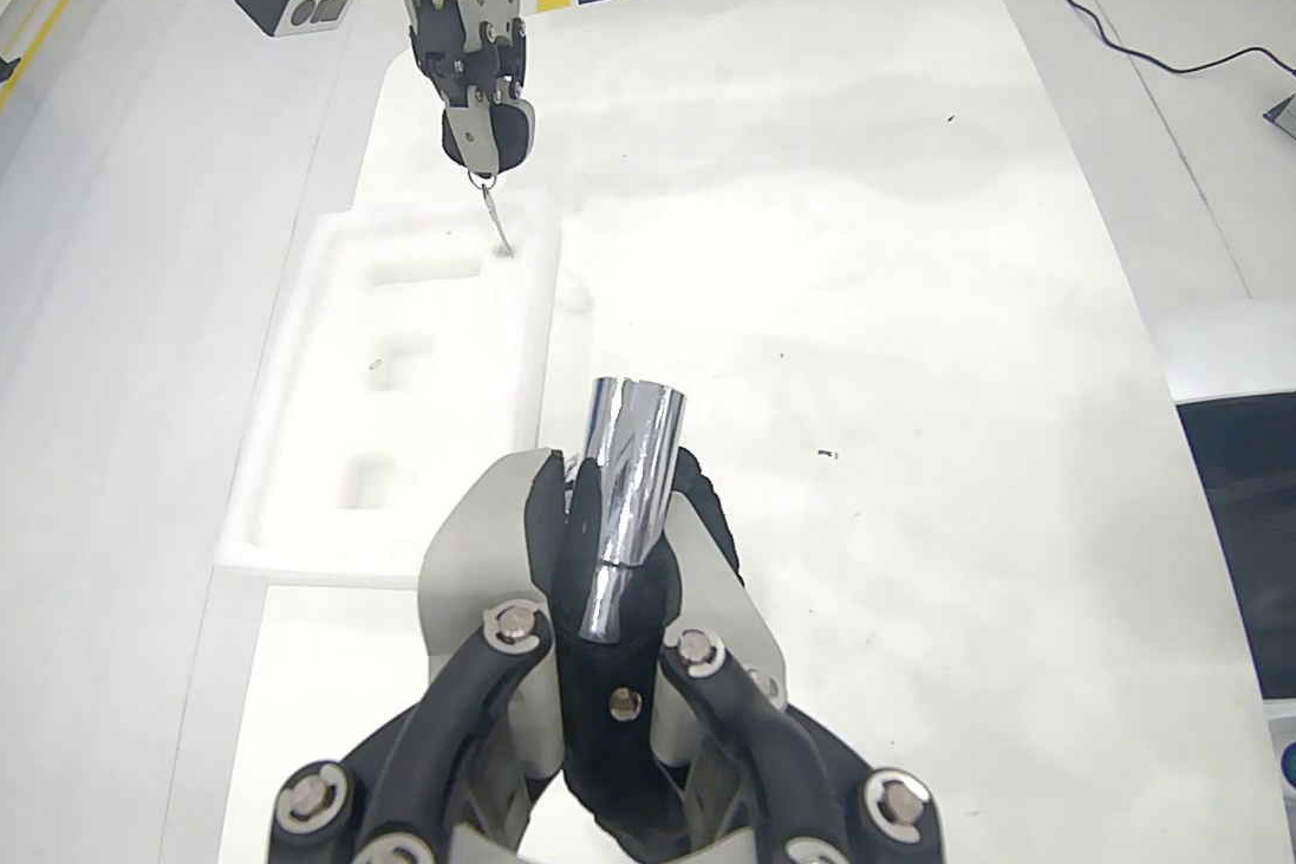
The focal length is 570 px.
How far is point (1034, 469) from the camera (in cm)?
32.8
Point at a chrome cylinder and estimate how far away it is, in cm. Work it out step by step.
Position in the image: (636, 418)
Endpoints: (598, 642), (642, 380)
Apparent span = √((642 − 598)² + (642 − 380)²) = 266 px
Real span ≈ 5.4 cm
Distance = focal length × real span ÷ apparent span = 570 × 5.4 ÷ 266 = 11.6 cm
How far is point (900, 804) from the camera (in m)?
0.071
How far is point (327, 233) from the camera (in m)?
0.452
